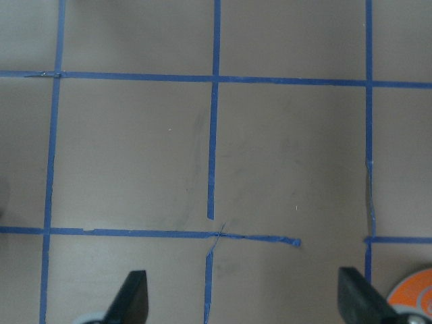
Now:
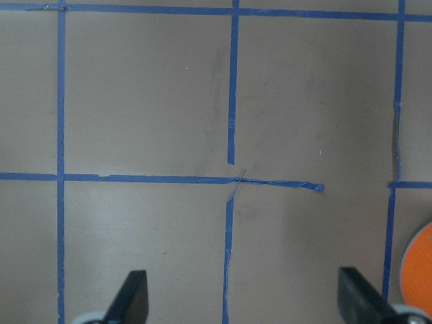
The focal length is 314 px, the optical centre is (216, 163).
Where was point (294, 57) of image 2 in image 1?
[270, 119]
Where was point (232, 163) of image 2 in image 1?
[212, 217]
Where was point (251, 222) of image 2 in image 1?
[230, 277]
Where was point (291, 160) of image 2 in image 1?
[269, 216]
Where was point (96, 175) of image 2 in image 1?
[81, 229]
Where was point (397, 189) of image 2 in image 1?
[372, 244]
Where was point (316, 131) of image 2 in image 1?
[292, 188]
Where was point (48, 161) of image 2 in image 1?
[36, 216]
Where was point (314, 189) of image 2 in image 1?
[291, 243]
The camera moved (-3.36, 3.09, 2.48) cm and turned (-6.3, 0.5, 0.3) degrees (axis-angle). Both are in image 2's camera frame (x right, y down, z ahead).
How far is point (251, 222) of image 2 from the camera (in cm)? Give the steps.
Match in image 1: (230, 277)
Lens distortion: small
Corrected for the turn = (230, 277) rotated by (6.3, -0.5, -0.3) degrees = (227, 239)
Shift in x = 227 - 251 = -24 px
Pixels from centre = 227 - 216 = 11 px
Depth = (focal length * move right - pixels from centre * move ahead) / shift = (314 * (-3.36) - 11 * 2.48) / (-24) = (-1055.04 - 27.28) / (-24) = -1082.32 / (-24) = 45.1 cm
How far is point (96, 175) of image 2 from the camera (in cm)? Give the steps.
Match in image 1: (81, 229)
Lens distortion: small
Corrected for the turn = (81, 229) rotated by (6.3, -0.5, -0.3) degrees = (80, 195)
Shift in y = 195 - 175 = 20 px
Pixels from centre = 195 - 163 = 32 px
Depth = (focal length * move down - pixels from centre * move ahead) / shift = (314 * 3.09 - 32 * 2.48) / 20 = (970.26 - 79.36) / 20 = 890.9 / 20 = 44.5 cm
